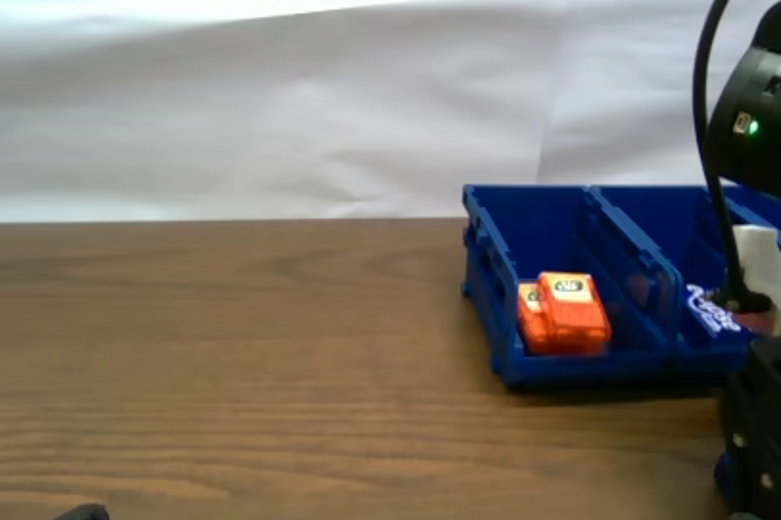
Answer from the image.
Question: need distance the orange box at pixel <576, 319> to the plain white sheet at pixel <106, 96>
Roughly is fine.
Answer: 43 centimeters

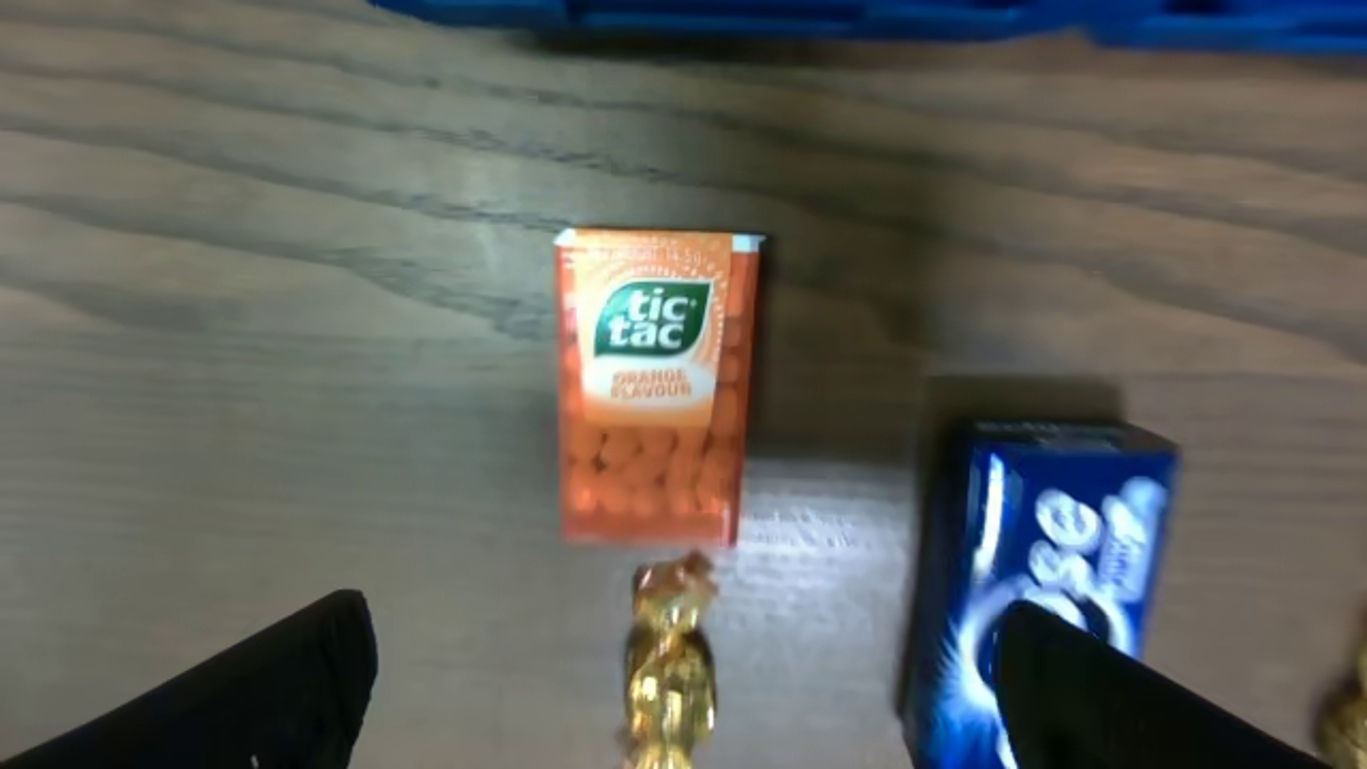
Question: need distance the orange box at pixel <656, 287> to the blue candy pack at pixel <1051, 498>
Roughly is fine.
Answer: 8 centimeters

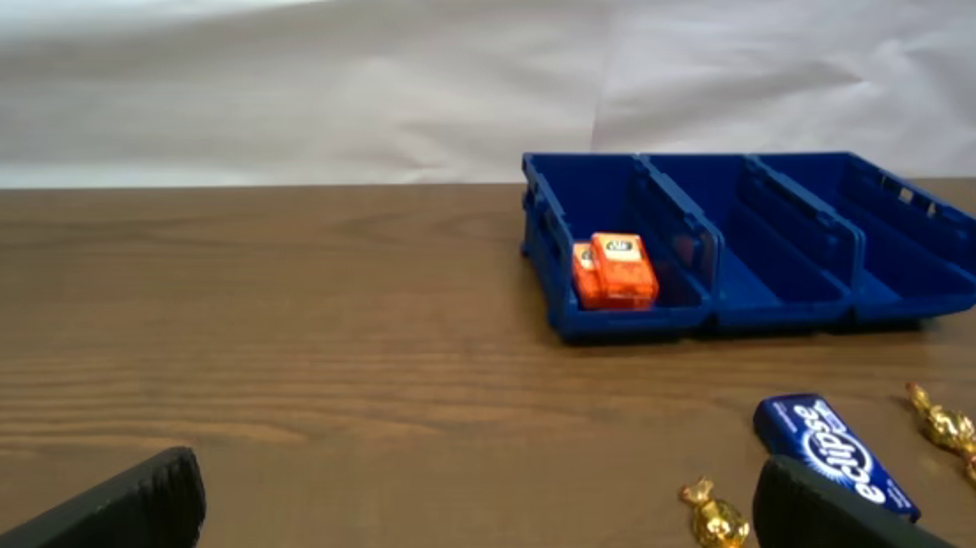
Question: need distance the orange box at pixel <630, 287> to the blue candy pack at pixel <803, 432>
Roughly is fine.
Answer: 13 centimeters

